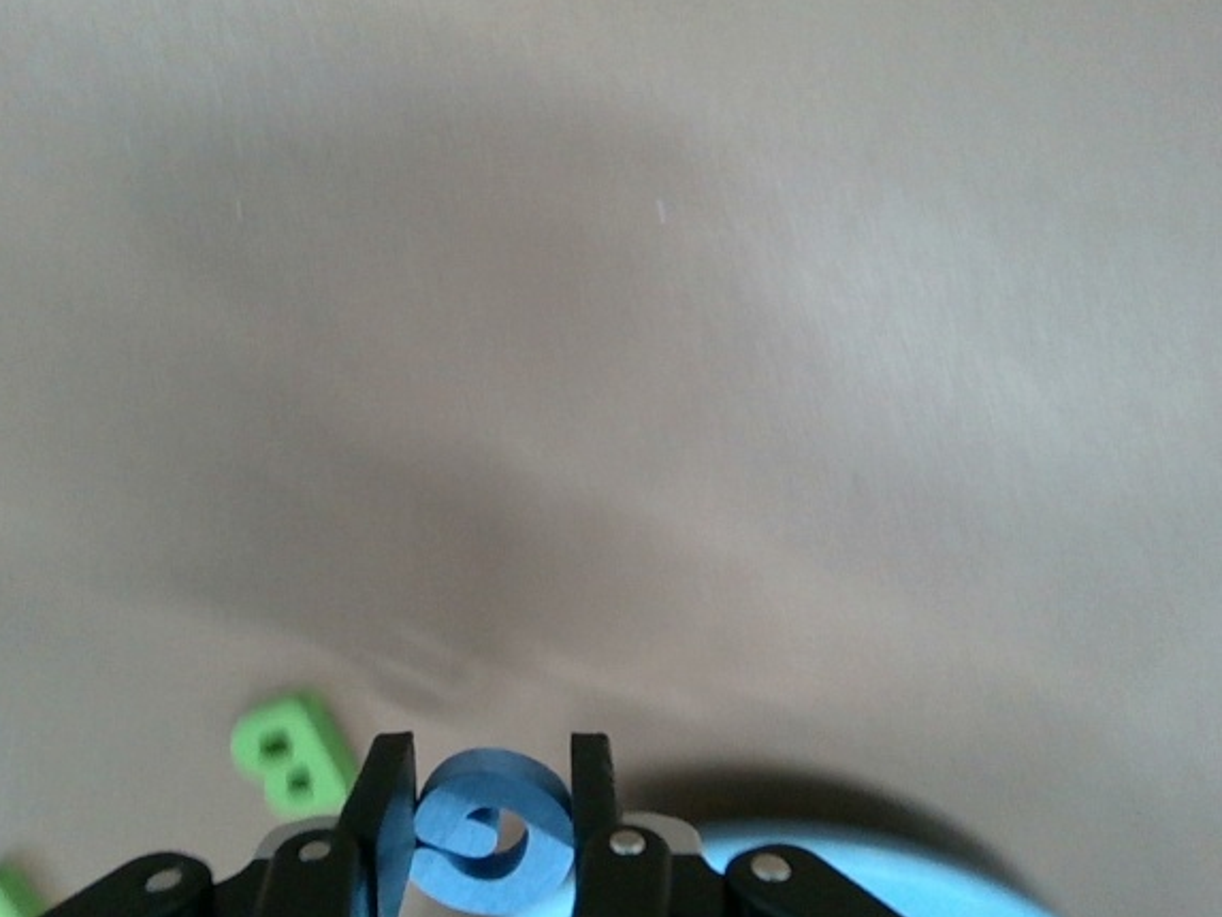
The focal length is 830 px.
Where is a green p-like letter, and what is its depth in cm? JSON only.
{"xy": [291, 745], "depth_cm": 21.9}
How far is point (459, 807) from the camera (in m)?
0.15
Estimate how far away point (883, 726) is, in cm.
20.1
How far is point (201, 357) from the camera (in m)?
0.19
